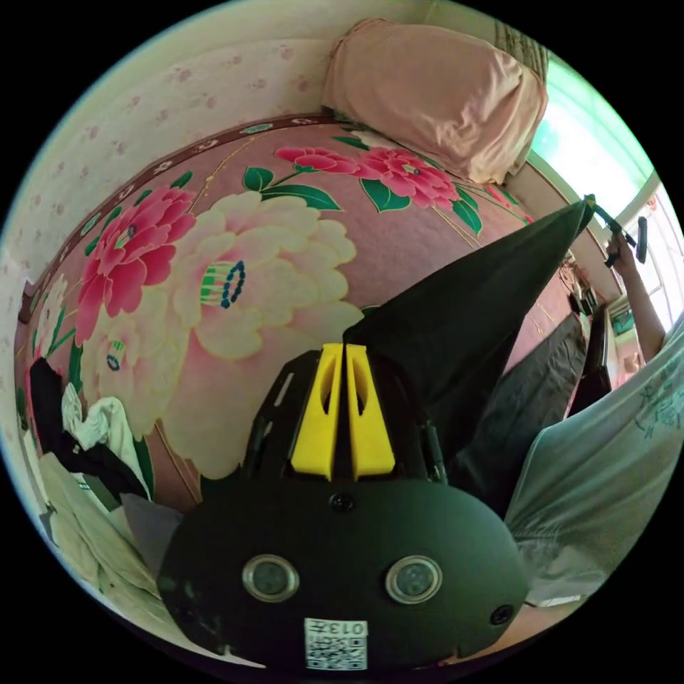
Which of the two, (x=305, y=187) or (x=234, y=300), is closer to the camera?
(x=234, y=300)

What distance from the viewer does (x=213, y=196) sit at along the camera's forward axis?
35.7 centimetres

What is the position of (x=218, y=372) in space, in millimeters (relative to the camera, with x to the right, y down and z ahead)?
(-174, 34, 245)

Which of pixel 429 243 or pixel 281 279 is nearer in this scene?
pixel 281 279

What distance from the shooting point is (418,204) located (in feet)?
1.362

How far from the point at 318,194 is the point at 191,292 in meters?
0.340

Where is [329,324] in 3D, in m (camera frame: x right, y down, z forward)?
(-0.021, -0.033, 0.282)

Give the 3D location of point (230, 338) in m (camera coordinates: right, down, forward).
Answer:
(-0.164, -0.014, 0.262)

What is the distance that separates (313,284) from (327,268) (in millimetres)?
38

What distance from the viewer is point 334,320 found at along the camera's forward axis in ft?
0.934

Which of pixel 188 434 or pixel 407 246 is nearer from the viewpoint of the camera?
pixel 188 434

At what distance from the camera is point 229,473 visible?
20.5 cm

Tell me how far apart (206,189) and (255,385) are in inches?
22.30

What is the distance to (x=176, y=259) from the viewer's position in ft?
0.957

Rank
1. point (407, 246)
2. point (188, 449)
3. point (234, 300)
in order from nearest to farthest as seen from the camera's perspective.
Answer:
point (188, 449)
point (234, 300)
point (407, 246)

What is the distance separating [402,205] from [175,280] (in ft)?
1.692

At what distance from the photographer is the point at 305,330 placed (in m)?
0.276

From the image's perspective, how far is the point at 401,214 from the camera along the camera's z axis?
0.389m

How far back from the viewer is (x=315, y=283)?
302mm

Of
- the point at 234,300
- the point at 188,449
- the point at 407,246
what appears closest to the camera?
the point at 188,449

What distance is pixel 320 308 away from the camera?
289mm

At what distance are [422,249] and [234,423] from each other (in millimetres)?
442

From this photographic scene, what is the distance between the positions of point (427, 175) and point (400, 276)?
1.667ft
